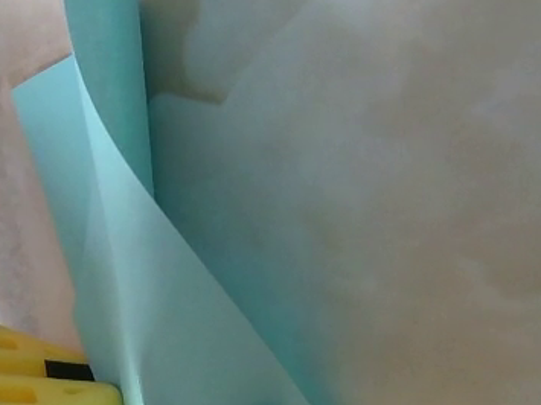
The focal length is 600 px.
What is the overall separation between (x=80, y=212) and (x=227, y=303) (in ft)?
0.178

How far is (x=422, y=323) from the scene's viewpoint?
88mm

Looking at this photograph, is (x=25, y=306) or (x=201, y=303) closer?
(x=201, y=303)

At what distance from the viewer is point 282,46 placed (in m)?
0.094

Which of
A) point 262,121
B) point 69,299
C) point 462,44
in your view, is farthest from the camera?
point 69,299

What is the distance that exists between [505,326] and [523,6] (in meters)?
0.039

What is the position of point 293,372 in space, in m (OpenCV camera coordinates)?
(0.004, 0.030, 0.106)

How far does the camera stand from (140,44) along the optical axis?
11.2 centimetres

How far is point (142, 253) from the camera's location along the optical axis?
0.354ft

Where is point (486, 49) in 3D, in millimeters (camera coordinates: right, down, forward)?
(25, -18, 75)

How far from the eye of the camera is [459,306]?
0.274 feet

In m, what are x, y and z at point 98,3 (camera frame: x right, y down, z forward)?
(-0.030, -0.035, 0.103)

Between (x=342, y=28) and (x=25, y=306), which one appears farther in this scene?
(x=25, y=306)

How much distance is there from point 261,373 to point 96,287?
0.053 meters

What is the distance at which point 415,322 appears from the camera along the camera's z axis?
0.088m

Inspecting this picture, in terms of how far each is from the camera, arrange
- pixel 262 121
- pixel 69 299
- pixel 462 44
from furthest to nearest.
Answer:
pixel 69 299, pixel 262 121, pixel 462 44

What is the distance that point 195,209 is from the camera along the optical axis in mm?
115

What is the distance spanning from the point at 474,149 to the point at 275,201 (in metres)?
0.035

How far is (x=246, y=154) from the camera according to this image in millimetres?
103

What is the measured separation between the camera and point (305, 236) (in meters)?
0.098

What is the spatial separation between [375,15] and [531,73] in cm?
2.2

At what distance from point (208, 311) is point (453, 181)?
0.159 feet

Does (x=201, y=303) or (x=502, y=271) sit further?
(x=201, y=303)
